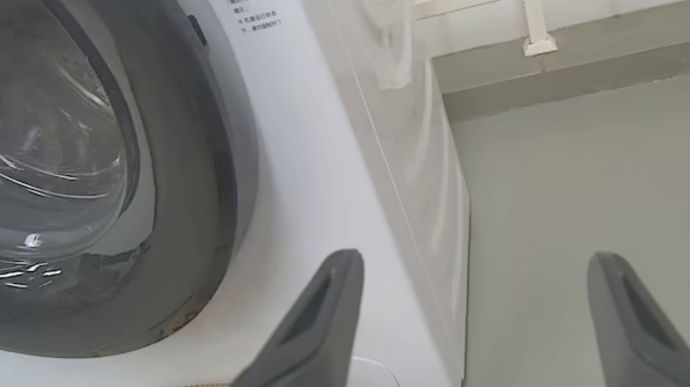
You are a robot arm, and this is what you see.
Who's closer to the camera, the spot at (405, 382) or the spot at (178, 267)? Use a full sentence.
In this photo, of the spot at (405, 382) and the spot at (178, 267), the one closer to the camera is the spot at (178, 267).

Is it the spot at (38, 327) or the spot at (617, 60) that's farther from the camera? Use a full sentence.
For the spot at (38, 327) versus the spot at (617, 60), the deeper object is the spot at (617, 60).

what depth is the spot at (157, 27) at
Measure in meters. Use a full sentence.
The range from the camera to the spot at (157, 27) is 0.379 m.

